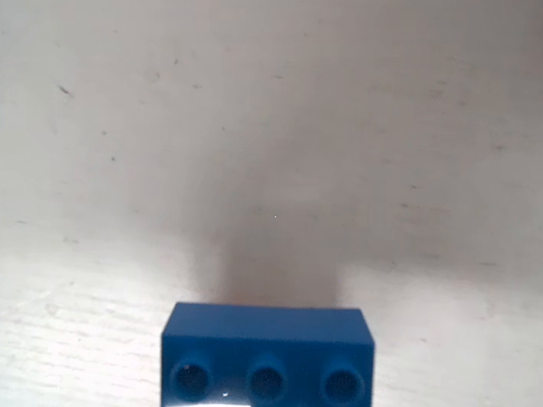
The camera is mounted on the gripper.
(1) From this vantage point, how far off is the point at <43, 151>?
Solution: about 142 mm
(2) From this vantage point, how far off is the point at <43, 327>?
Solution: about 152 mm
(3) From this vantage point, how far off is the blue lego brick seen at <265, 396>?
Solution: about 114 mm
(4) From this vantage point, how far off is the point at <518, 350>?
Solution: about 156 mm
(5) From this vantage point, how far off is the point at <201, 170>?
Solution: about 144 mm
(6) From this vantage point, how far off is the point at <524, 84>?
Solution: about 141 mm
